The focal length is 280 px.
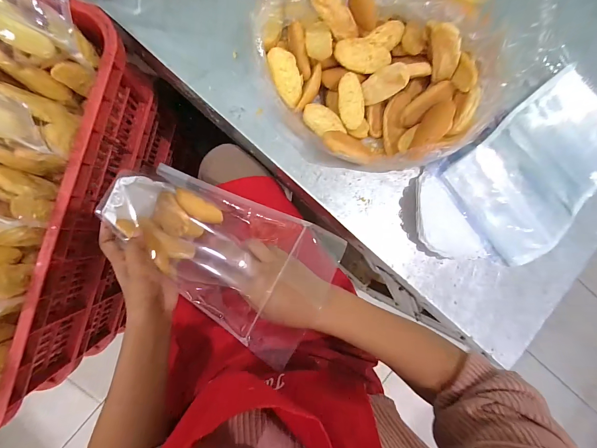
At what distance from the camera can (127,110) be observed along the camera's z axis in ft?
1.62

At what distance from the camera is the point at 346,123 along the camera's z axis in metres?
0.43

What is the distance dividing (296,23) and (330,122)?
14.2 cm

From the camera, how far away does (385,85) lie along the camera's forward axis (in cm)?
41.9

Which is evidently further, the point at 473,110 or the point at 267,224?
the point at 473,110

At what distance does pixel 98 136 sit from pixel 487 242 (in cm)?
62.1

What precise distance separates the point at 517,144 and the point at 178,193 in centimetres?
55.4

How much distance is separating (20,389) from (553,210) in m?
0.83

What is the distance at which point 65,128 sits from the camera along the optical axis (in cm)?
36.2

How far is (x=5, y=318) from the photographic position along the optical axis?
387 mm

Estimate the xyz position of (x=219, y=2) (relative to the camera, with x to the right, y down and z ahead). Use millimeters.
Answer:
(-121, -337, 431)

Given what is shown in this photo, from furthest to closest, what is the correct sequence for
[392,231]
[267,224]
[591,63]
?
[591,63] → [392,231] → [267,224]

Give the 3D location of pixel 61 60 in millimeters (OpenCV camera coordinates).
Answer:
(-298, -205, 349)

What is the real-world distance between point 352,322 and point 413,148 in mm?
266

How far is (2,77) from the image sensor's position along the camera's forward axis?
1.398ft

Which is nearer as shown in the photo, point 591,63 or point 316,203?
point 316,203

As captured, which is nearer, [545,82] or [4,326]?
[4,326]

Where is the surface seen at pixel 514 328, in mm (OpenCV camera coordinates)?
(358, 173, 473)

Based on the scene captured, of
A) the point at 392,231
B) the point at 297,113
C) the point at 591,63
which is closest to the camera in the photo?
the point at 297,113

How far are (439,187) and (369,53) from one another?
0.753 feet

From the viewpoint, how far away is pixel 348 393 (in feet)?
0.91

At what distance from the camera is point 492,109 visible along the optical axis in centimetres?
41.2

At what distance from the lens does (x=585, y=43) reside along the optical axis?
613 millimetres
